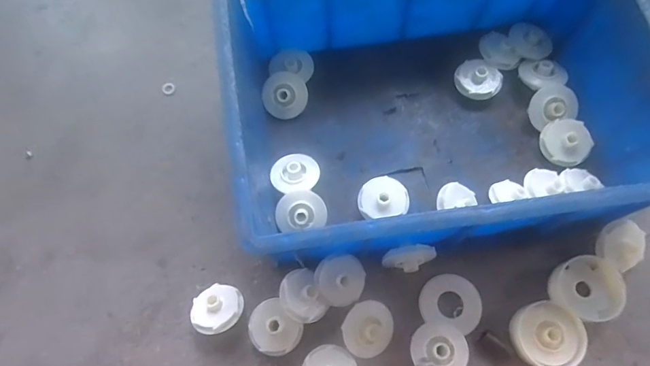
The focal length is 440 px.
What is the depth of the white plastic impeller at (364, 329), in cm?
44.2
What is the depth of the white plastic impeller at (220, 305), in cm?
44.6
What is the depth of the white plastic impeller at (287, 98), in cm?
52.9
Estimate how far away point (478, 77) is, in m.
0.515
